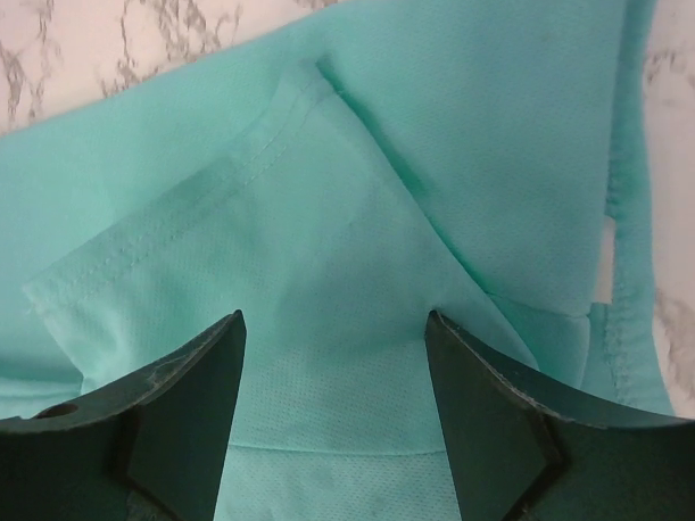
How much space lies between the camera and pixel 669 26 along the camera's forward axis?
12.4cm

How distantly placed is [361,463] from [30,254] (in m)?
0.20

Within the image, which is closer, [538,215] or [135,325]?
[538,215]

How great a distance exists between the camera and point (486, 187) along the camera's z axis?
0.14 metres

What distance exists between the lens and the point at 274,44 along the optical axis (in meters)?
0.17

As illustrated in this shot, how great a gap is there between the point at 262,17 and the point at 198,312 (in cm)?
11.6

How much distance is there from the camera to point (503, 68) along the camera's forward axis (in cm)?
13.7

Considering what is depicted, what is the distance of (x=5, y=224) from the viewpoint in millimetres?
230

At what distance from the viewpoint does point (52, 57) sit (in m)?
0.21

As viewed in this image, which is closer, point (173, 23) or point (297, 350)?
point (297, 350)

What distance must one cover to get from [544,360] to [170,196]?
5.98 inches

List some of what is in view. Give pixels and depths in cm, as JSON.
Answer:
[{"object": "folded sleeve", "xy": [263, 229], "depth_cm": 16.8}]

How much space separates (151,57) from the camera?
0.19m

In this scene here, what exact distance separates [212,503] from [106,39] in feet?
0.64

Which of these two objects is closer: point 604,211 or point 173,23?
point 604,211

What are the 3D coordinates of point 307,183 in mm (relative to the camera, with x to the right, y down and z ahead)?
(-14, -28, 162)

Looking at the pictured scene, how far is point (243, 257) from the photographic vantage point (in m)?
0.17

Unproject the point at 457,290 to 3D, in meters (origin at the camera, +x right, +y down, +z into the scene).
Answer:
(0.036, 0.010, 0.145)
